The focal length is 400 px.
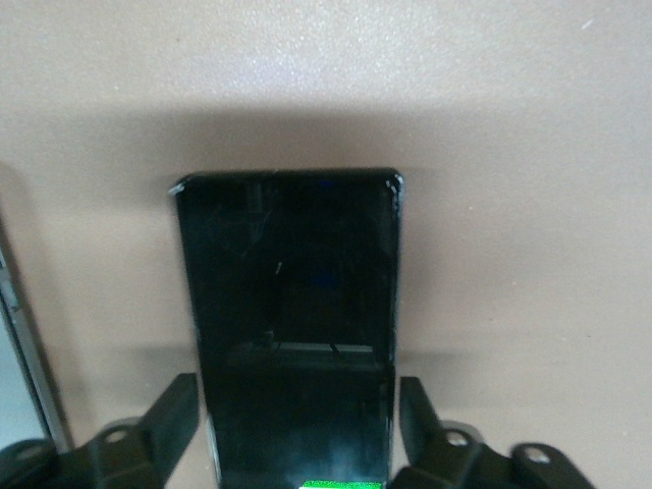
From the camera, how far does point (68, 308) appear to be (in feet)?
0.490

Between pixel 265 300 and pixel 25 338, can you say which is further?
pixel 25 338

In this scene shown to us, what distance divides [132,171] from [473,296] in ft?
0.419

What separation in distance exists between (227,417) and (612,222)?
5.89 inches

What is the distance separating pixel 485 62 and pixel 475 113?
15mm

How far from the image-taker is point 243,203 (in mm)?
113

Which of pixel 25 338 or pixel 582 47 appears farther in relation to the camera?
pixel 25 338

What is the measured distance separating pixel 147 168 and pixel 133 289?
0.047 m

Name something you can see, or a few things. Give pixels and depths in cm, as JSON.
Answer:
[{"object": "black phone", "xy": [288, 306], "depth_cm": 12.2}]

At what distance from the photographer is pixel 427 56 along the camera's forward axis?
11.9cm

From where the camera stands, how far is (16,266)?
0.472ft

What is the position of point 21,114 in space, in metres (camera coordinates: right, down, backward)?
(-0.099, -0.042, -0.126)

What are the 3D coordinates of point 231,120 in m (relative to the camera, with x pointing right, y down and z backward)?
(-0.031, -0.040, -0.126)

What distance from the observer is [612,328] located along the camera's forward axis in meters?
0.149

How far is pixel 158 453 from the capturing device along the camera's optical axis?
11.6 centimetres

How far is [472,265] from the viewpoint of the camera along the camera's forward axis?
0.464 ft

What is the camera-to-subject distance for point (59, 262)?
0.470ft

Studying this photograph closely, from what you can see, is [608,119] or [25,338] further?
[25,338]
